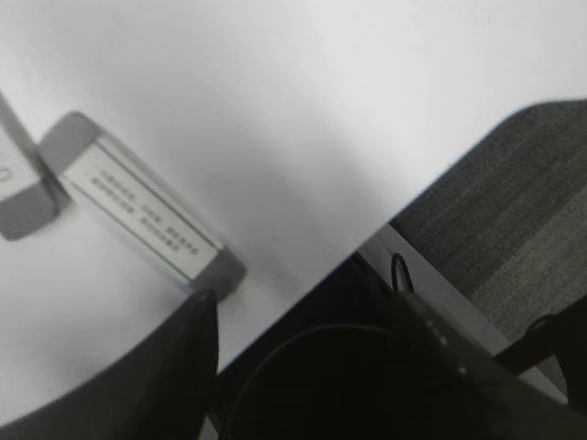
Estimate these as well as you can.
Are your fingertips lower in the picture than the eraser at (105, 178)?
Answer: Yes.
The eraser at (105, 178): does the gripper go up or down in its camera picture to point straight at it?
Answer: Up.
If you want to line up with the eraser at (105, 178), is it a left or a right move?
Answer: Left.
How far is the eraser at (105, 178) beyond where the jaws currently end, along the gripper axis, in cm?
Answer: Approximately 2.0 cm.
